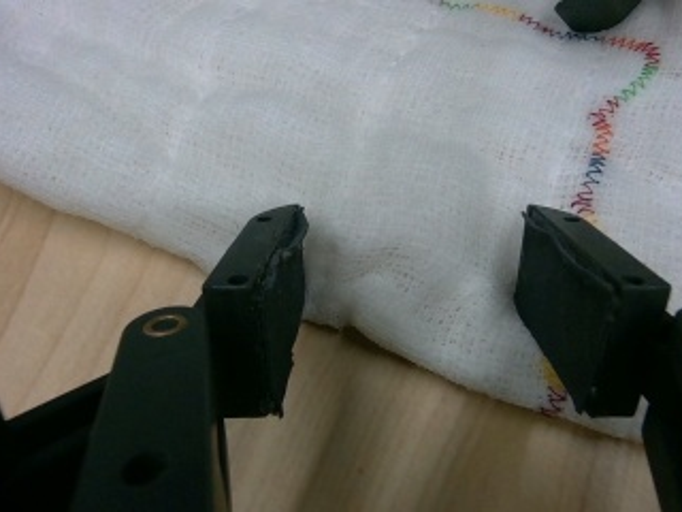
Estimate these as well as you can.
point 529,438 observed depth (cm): 9.4
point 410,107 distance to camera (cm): 11.2
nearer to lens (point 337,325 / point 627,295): point 627,295
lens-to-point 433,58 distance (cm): 12.0
